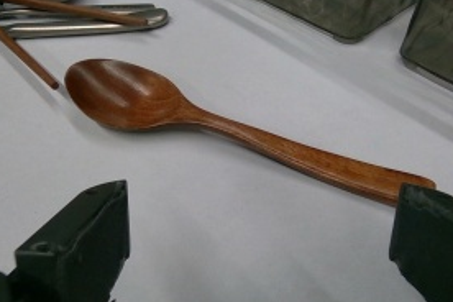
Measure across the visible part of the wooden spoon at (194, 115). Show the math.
Actual size ≈ 17.8 cm
Opposite edges: (64, 80), (432, 181)
Apparent size = √((432 − 64)² + (181 − 80)²) = 382 px
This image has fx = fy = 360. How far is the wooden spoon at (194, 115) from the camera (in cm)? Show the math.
Depth = focal length × actual size / apparent size = 360 × 17.8 / 382 = 16.8 cm
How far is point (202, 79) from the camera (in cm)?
20.4
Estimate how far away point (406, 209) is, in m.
0.087
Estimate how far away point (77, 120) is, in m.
0.192
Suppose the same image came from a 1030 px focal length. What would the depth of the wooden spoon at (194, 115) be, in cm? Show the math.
Depth = focal length × actual size / apparent size = 1030 × 17.8 / 382 = 48.0 cm
